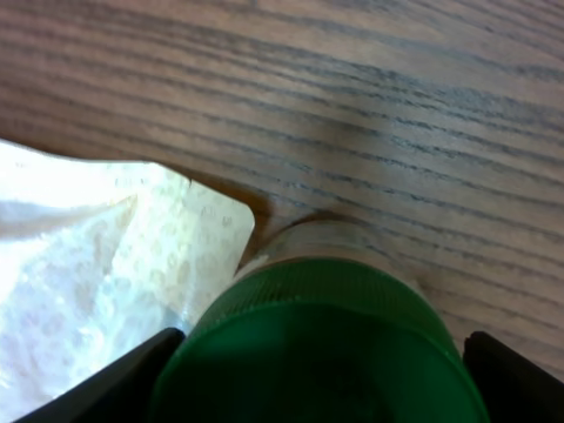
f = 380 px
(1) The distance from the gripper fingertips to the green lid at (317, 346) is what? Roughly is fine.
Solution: 3 cm
